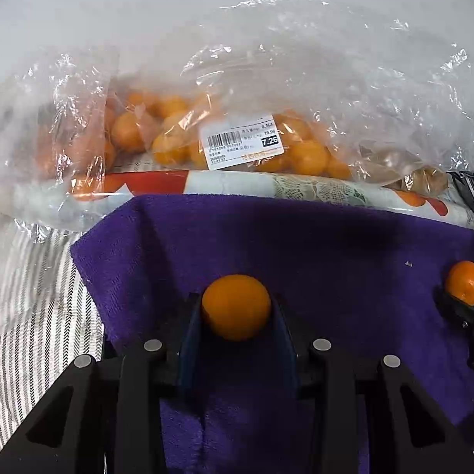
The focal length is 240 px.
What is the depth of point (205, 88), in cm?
14.6
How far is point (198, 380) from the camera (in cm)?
10.7
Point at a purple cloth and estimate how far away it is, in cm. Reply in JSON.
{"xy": [359, 273], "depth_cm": 14.5}
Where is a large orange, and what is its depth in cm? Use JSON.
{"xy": [235, 303], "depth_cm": 10.2}
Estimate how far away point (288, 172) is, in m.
0.164
